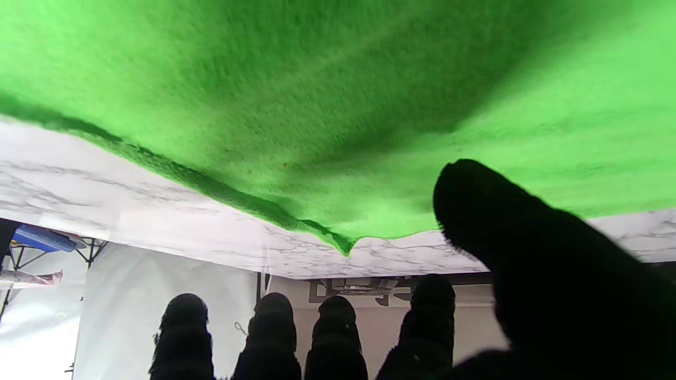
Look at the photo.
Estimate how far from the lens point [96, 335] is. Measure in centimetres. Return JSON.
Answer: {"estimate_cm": 129.7}
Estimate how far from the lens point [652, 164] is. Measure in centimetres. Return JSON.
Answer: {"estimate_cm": 12.8}
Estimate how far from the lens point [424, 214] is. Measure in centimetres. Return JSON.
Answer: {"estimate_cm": 19.7}
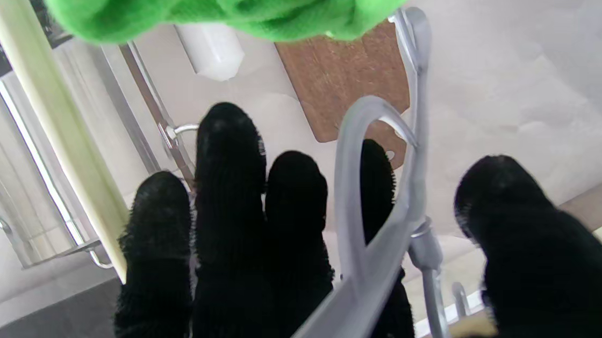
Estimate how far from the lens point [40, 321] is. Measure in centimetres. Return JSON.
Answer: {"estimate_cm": 39.7}
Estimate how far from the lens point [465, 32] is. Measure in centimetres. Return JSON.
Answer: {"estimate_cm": 38.5}
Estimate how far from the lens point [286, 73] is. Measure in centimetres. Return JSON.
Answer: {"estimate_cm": 37.1}
